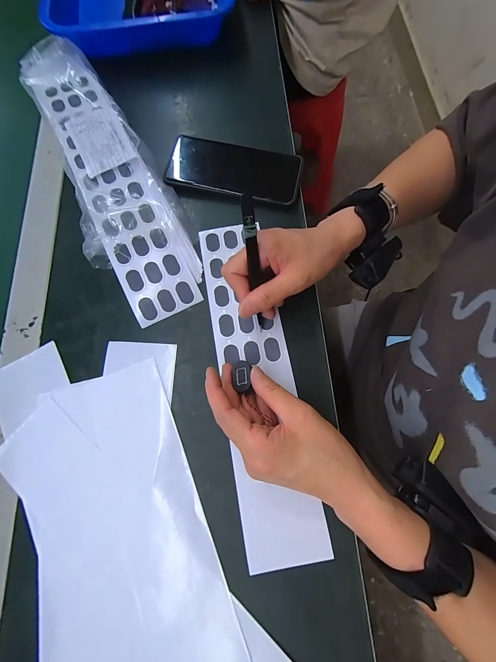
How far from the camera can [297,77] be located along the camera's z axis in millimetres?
677

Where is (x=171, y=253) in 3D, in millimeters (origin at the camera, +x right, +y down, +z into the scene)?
(-85, -86, 304)

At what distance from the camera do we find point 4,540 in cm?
24.4

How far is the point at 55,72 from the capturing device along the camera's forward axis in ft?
1.224

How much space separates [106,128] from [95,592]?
0.473 m

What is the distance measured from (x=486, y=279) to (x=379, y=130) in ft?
4.646

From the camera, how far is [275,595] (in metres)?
0.228

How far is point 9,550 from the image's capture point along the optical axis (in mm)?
241

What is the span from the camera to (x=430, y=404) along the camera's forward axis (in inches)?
9.79

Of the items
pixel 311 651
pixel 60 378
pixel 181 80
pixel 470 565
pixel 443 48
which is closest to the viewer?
pixel 470 565

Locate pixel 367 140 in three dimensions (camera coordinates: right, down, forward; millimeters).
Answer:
(536, -856, 1232)

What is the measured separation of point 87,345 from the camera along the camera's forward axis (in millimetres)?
290

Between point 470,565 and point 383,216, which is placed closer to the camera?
point 470,565

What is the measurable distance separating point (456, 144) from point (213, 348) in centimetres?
32.4

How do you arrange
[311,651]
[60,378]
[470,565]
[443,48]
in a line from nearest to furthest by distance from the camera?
1. [470,565]
2. [311,651]
3. [60,378]
4. [443,48]

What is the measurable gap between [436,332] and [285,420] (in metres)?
0.157

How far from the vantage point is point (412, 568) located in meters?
0.194

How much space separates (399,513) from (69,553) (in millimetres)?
274

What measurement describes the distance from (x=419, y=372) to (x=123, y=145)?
1.354 ft

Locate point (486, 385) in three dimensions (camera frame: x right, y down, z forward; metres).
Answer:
(0.174, 0.039, 0.199)

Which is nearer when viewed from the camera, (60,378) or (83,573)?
(83,573)

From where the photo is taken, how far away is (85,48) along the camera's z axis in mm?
386

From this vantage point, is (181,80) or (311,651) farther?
(181,80)
